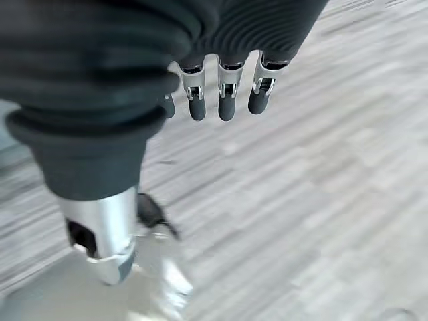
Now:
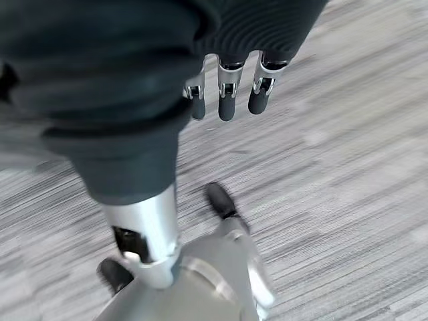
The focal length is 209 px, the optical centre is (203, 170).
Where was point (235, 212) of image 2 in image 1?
[162, 221]
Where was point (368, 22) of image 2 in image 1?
hidden
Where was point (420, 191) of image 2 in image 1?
[306, 188]
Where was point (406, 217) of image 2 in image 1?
[299, 208]
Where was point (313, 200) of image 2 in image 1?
[231, 202]
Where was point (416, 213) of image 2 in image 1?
[305, 205]
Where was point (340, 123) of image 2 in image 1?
[248, 136]
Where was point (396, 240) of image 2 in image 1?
[293, 228]
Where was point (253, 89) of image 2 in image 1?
on the gripper
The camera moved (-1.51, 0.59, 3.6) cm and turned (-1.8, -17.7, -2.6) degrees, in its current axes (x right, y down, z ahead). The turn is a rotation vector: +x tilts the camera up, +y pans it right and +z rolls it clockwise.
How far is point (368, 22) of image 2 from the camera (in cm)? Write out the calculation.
Same point in image 1: hidden, so can't triangulate
Depth by eye ~ 60.2 cm
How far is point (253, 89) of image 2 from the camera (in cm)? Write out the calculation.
Same point in image 1: it moves with the camera, so can't triangulate
Depth by eye ~ 16.3 cm
